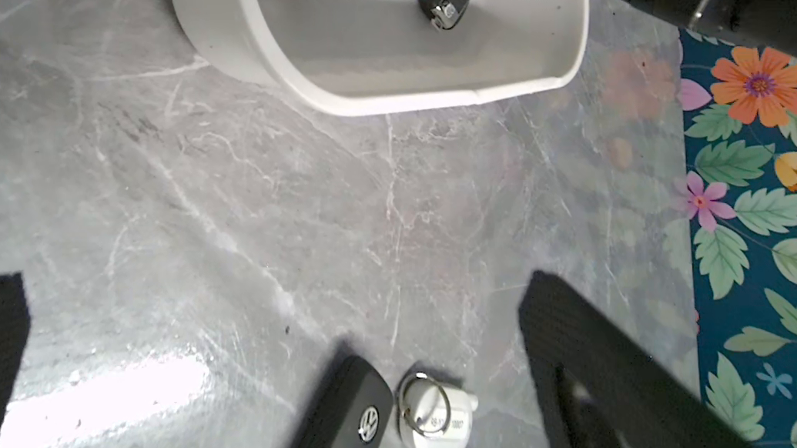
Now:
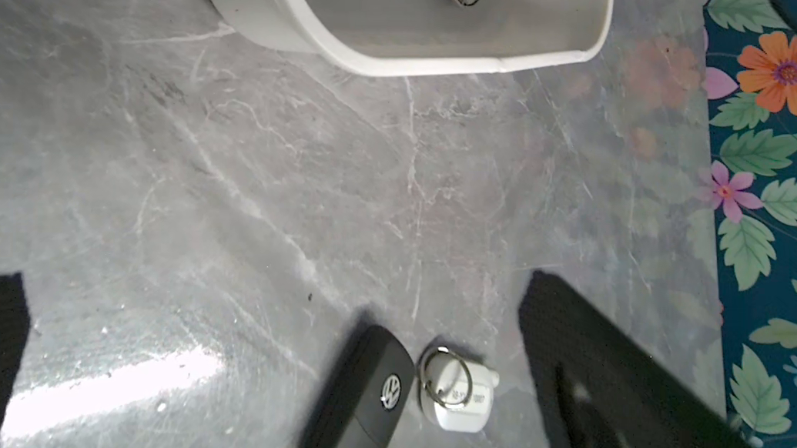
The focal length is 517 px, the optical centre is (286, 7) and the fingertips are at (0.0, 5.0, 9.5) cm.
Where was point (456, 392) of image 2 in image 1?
[434, 420]
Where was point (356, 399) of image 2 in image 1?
[334, 433]
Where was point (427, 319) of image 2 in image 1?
[406, 345]
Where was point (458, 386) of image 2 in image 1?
[436, 412]
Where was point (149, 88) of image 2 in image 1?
[121, 125]
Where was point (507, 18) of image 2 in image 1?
[485, 41]
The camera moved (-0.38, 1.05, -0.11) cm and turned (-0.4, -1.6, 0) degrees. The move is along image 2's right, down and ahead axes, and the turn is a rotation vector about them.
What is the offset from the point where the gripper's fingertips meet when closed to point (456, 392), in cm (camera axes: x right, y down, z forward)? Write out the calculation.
Same point in image 1: (434, 420)
Lens distortion: small, but non-square pixels can throw off triangulation
Estimated depth ≈ 25.8 cm
Right of the camera ≈ 8.6 cm
Down from the camera ≈ 18.1 cm
Offset = (right, down, depth) - fingertips = (8.6, 18.1, 25.8) - (0.0, 5.0, 9.5) = (8.6, 13.1, 16.3) cm
Between the fingers? no
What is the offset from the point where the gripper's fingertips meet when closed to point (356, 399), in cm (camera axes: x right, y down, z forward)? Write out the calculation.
Same point in image 1: (334, 433)
Lens distortion: small, but non-square pixels can throw off triangulation
Estimated depth ≈ 21.4 cm
Right of the camera ≈ 3.0 cm
Down from the camera ≈ 15.2 cm
Offset = (right, down, depth) - fingertips = (3.0, 15.2, 21.4) - (0.0, 5.0, 9.5) = (3.0, 10.2, 11.9) cm
Between the fingers? no
